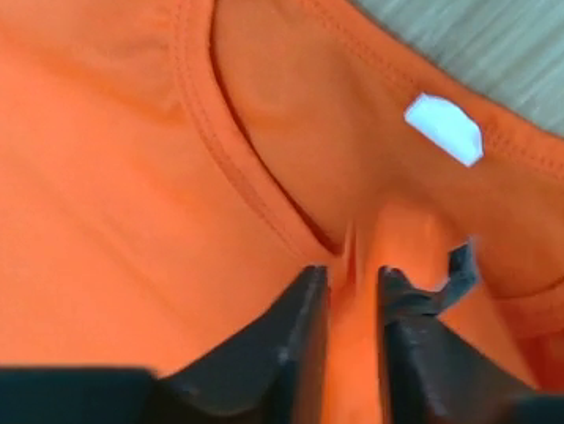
1. With pixel x increasing to the right, is the image centre's x minus the orange cloth at (x=126, y=112)'s x-coordinate positive or negative?
positive
2. If I push the orange cloth at (x=126, y=112) from its left side, will it move toward the centre or away from the centre of the photo?
toward the centre
